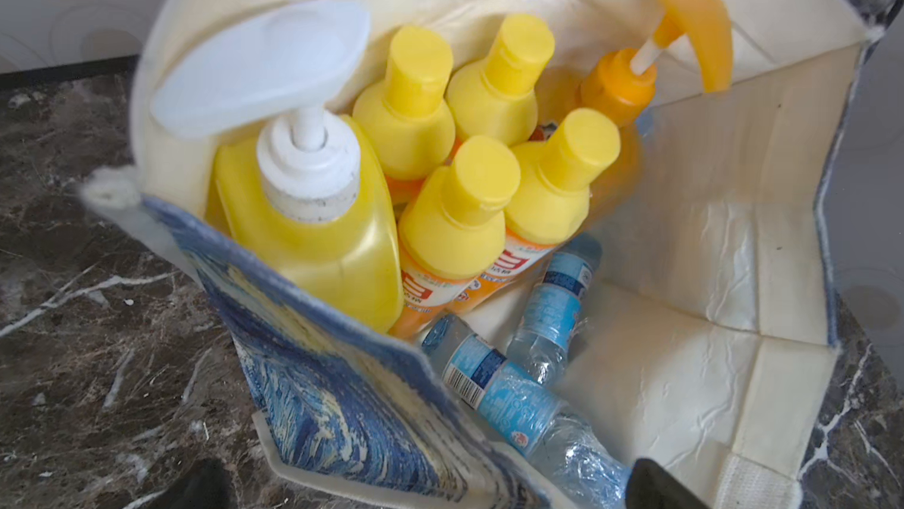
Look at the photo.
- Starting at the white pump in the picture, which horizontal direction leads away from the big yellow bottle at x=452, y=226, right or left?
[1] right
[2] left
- [2]
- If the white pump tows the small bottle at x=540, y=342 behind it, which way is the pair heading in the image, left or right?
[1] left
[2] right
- [1]
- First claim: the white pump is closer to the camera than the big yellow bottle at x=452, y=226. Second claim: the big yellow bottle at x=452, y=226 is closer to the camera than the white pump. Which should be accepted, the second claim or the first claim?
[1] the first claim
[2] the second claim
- [1]
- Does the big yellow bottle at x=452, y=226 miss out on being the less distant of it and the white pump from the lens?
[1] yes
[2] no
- [1]
